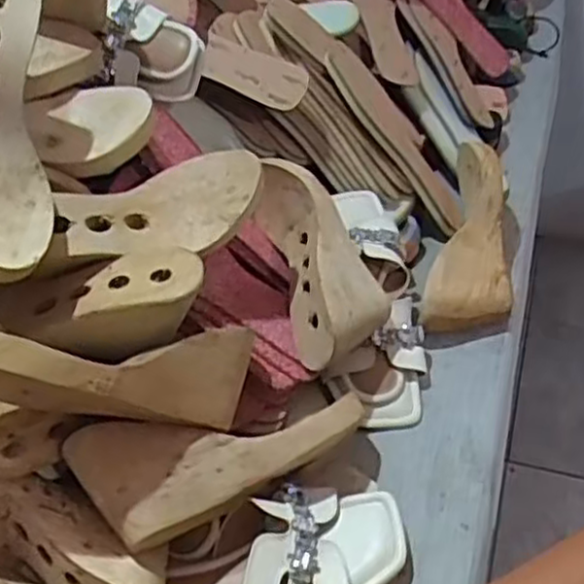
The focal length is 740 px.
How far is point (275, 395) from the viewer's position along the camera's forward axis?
0.635m

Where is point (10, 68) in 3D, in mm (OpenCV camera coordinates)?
(-200, -159, 530)

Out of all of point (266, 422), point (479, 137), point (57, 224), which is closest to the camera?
point (57, 224)

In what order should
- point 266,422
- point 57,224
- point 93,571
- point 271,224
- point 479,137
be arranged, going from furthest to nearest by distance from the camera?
1. point 479,137
2. point 271,224
3. point 266,422
4. point 57,224
5. point 93,571

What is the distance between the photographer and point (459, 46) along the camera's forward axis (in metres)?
0.898

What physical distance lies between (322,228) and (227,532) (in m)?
0.258

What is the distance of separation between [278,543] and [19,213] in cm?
29.9

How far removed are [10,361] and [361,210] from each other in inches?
15.77

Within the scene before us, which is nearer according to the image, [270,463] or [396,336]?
[270,463]

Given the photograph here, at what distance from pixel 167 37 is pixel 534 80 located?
1.968 feet

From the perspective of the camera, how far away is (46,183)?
0.550 meters

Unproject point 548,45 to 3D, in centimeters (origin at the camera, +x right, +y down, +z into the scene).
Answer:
(38.2, -36.7, 108.1)

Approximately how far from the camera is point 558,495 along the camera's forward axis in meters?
1.420

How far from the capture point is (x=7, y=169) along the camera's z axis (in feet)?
1.770

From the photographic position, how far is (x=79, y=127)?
1.989 feet

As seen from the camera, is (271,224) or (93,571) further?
(271,224)

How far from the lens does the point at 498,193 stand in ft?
2.452

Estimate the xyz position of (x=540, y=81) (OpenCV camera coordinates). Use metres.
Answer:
(0.359, -0.304, 1.051)

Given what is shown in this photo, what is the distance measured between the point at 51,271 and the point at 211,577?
0.258 m

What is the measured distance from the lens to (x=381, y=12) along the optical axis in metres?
0.836

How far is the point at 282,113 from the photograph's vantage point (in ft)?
2.388

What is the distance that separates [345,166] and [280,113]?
9.3 centimetres

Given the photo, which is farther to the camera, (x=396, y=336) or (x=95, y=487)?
(x=396, y=336)
